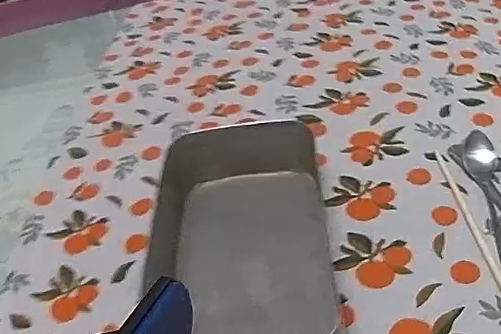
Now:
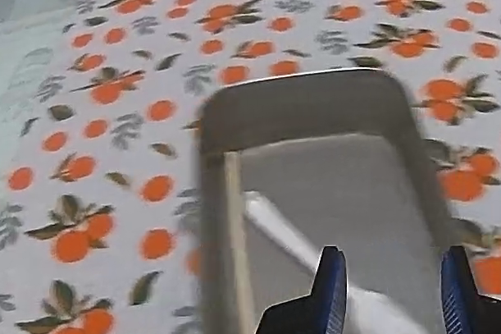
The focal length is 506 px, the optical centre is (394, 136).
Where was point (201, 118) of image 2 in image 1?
[169, 154]
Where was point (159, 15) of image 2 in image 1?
[158, 82]
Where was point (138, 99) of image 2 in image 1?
[135, 145]
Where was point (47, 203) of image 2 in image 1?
[62, 215]
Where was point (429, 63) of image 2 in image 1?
[358, 119]
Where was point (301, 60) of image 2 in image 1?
[260, 117]
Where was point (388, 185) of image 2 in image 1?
[304, 208]
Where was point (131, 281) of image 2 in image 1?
[115, 267]
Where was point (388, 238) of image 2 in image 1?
[296, 244]
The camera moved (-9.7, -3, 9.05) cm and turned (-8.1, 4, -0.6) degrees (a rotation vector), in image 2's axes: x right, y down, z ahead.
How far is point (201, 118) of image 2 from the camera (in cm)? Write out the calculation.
Same point in image 1: (169, 154)
Lens distortion: too large to triangulate
Estimated depth ≈ 27.0 cm
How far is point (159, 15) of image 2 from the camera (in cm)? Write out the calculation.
Same point in image 1: (158, 82)
Lens distortion: too large to triangulate
Estimated depth ≈ 43.5 cm
